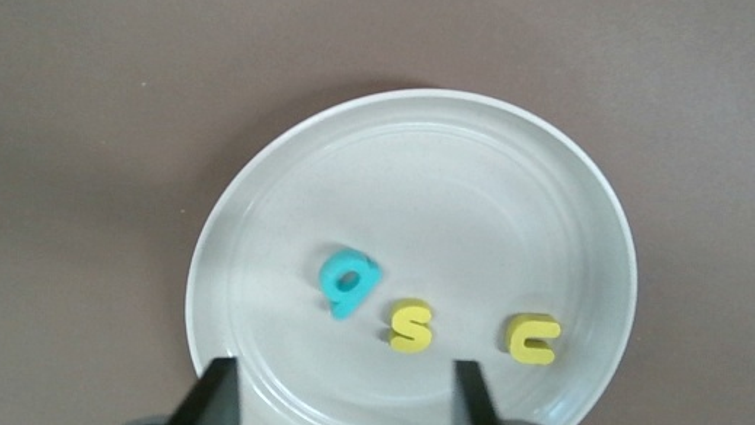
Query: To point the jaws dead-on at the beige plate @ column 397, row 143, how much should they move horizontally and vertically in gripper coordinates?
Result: 0.017 m right; 0.067 m up
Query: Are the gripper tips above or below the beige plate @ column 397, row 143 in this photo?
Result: below
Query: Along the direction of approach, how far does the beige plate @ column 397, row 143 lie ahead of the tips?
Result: 0.088 m
